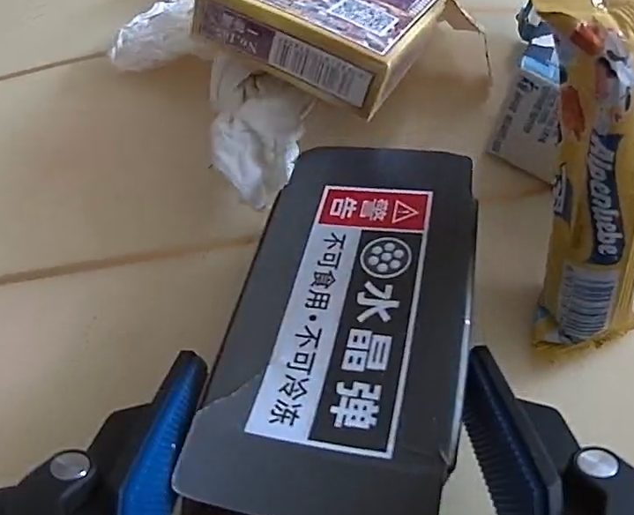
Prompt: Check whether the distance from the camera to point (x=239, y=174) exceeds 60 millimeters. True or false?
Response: true

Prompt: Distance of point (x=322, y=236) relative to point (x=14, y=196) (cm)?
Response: 11.9 centimeters

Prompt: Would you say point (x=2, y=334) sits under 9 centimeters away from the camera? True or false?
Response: false

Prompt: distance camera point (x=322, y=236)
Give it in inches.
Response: 4.9 inches

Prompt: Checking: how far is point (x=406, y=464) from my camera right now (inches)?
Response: 3.4 inches

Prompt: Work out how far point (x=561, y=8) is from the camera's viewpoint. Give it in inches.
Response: 3.7 inches

